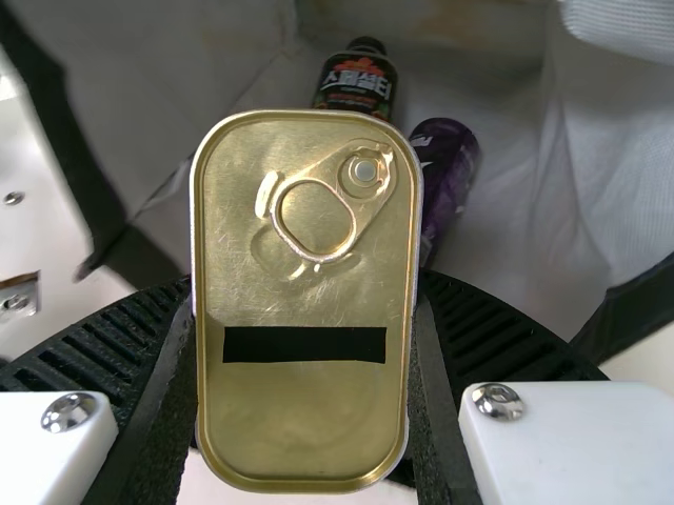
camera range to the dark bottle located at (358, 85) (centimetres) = 31.3
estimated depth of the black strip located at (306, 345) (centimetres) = 10.0
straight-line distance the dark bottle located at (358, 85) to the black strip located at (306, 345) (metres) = 0.261
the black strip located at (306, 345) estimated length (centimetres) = 3.9
